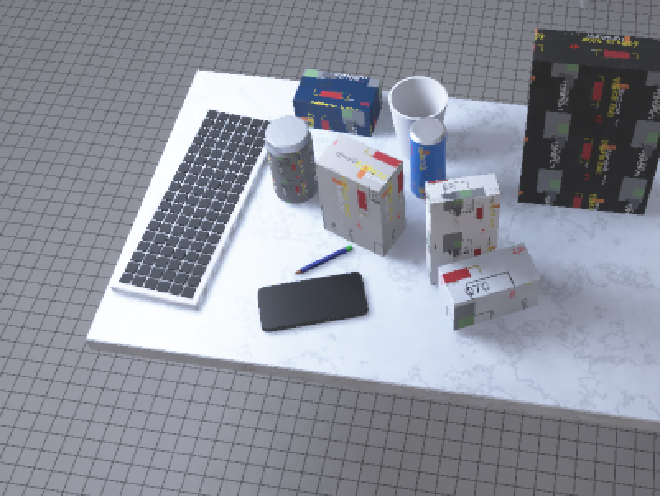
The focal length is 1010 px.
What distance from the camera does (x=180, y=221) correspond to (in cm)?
150.5

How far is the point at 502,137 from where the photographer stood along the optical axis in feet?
5.16

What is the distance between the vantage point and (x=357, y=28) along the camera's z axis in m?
2.79

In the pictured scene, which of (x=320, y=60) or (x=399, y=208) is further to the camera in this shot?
(x=320, y=60)

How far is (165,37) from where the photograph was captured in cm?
282.9

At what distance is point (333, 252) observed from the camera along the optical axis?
1.46 metres

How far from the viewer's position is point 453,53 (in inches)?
106.59

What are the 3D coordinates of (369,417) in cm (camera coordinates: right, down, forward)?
(8.2, 35.1, 211.1)

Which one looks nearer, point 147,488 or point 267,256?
point 267,256

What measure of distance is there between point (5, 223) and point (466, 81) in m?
1.21

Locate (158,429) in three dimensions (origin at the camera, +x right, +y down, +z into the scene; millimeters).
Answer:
(-352, 373, 2139)

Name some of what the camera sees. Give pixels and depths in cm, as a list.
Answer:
- phone [311,302]: 141.5 cm
- box [338,102]: 156.0 cm
- keyboard [196,211]: 151.3 cm
- cup [415,104]: 154.5 cm

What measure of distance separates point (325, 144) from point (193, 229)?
0.835 ft

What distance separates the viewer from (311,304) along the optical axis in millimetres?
1413

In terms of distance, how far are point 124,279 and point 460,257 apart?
1.554ft

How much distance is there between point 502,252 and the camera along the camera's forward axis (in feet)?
4.48

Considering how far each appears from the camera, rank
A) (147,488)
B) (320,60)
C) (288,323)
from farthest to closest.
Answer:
(320,60), (147,488), (288,323)

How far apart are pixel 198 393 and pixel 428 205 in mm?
1039
